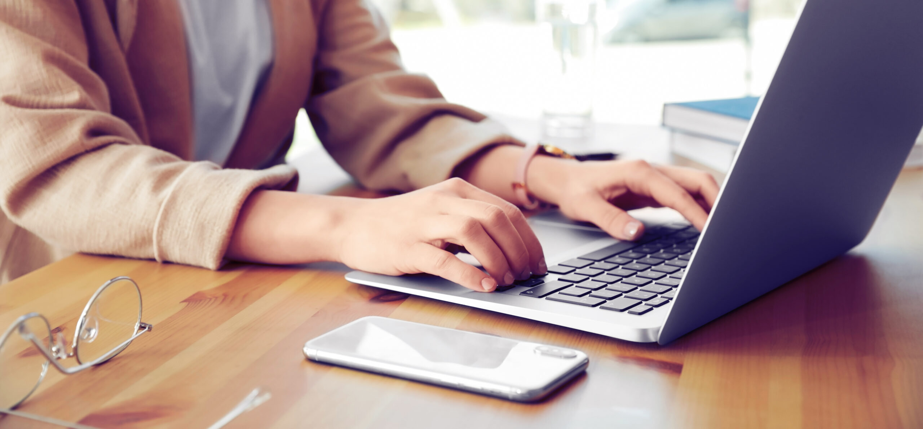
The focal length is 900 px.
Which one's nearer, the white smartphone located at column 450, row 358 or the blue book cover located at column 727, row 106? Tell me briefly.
That's the white smartphone.
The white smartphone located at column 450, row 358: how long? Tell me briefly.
Around 12.8 centimetres long.
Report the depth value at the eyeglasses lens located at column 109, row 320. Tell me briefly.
About 46.7 centimetres from the camera.
